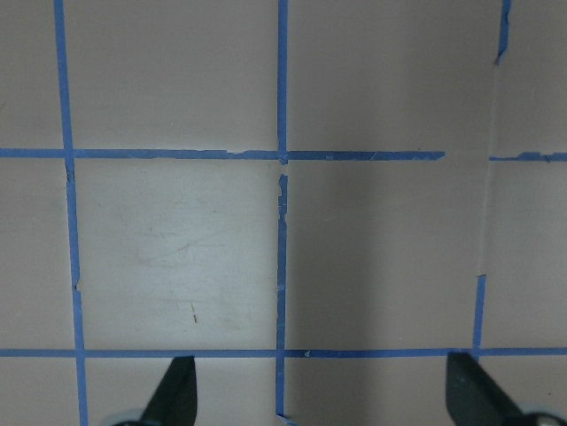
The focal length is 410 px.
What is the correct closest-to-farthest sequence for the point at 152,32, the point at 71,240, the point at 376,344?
the point at 152,32
the point at 71,240
the point at 376,344

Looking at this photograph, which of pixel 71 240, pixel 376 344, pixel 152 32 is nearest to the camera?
pixel 152 32

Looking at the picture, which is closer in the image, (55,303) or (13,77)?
(13,77)

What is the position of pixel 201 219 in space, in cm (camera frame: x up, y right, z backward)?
(-0.8, -10.1, -47.2)

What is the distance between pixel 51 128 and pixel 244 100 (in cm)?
21.1

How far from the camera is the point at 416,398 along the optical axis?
0.521m

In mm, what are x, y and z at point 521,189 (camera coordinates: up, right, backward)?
(27, 266, -478)

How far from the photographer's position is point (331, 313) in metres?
0.497

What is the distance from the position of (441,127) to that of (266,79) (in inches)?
7.93

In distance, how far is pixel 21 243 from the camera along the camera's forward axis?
46.9cm

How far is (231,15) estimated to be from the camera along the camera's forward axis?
434mm

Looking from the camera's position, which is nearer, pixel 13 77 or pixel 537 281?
pixel 13 77

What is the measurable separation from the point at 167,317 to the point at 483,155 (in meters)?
0.410

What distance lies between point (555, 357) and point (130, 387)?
528 millimetres

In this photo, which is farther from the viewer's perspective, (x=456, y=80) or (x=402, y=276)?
(x=402, y=276)

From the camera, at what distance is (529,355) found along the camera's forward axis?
51.7cm

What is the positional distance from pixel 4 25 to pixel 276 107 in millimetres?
294

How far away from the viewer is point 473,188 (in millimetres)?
476

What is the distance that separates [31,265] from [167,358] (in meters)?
0.190

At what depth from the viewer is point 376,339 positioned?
0.505 metres

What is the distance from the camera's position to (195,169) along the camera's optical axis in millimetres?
462

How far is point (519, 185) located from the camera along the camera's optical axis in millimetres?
477

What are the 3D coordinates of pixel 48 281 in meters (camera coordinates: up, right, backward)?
(-0.080, -0.280, -0.478)
